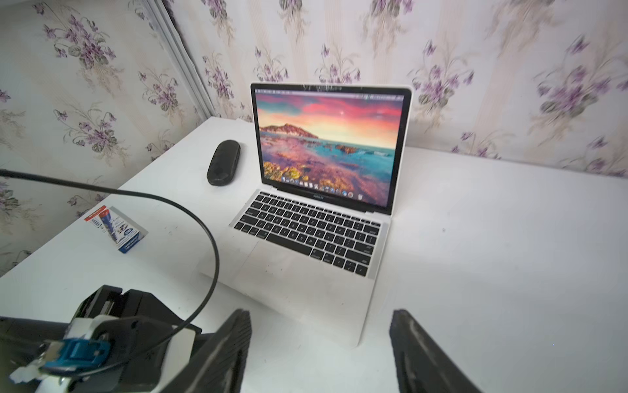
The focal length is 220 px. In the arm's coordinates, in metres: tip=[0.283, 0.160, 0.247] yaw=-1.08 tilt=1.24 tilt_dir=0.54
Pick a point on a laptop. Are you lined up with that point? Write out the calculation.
Laptop: pixel (302, 243)
Where the gripper would land if it went straight down: (347, 389)
Offset right in the picture ≈ -0.064 m
Offset up in the picture ≈ 0.195 m
Picture right, in the arm's axes = (cos(yaw), sin(yaw)) = (cos(-1.08), sin(-1.08)) = (0.471, -0.882)
Picture up, in the arm's axes = (-sin(yaw), cos(yaw)) = (0.882, 0.471)
Move = offset right × picture right + offset up × picture up = -0.064 × (0.471, -0.882) + 0.195 × (0.882, 0.471) = (0.142, 0.148) m
Goal = tip + move = (0.283, 0.160) + (0.142, 0.148) = (0.425, 0.308) m
Distance to move = √(0.142² + 0.148²) = 0.205 m
Lined up (within 0.02 m)? 0.205 ≥ 0.02, so no
